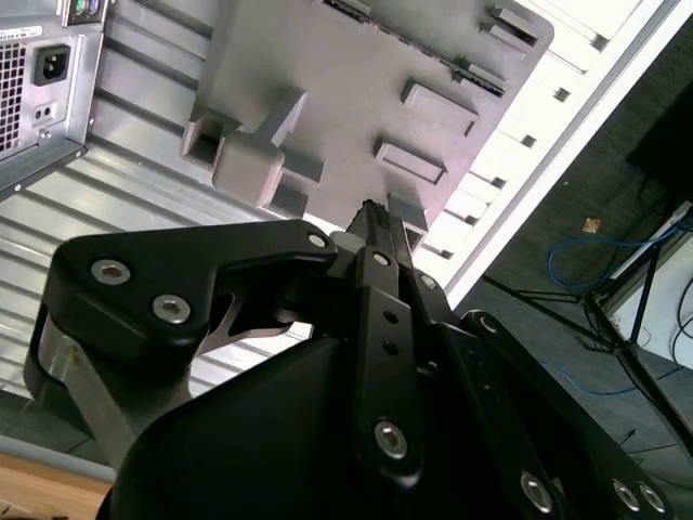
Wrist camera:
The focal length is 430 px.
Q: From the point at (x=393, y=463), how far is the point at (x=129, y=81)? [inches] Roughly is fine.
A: about 14in
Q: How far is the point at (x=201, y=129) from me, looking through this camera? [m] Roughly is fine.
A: about 0.32m
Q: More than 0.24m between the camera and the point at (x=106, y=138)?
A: yes
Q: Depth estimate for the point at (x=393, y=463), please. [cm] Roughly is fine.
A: about 6cm
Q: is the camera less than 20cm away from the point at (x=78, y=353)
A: yes
